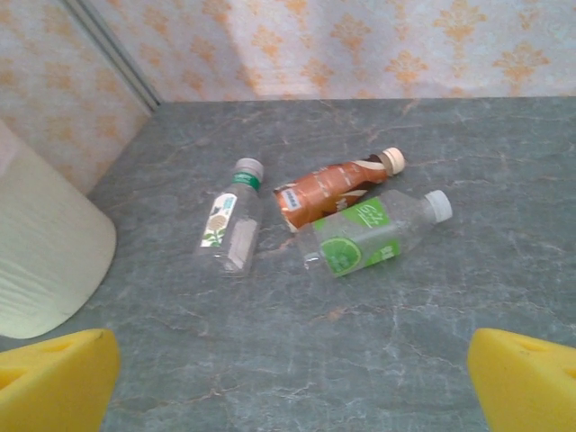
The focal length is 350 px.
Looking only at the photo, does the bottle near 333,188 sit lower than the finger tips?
No
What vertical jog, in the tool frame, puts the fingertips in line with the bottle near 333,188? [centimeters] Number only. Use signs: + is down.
7.9
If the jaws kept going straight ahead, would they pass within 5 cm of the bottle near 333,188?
No
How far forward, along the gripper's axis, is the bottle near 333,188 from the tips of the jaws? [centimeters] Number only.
30.8
